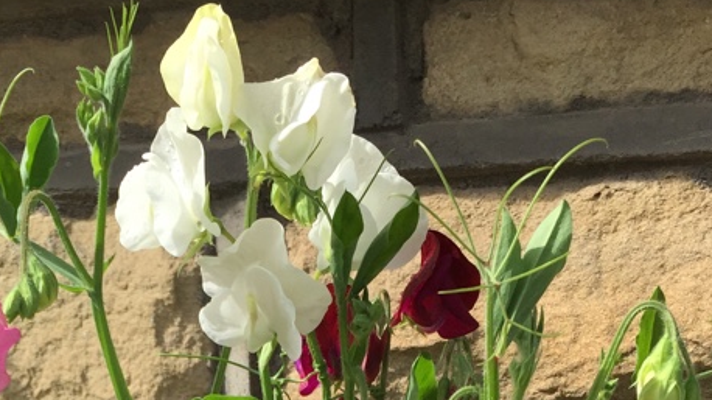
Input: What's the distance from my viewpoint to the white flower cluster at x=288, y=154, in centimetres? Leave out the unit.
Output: 61.1
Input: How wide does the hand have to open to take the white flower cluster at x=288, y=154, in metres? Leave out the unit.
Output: 0.079
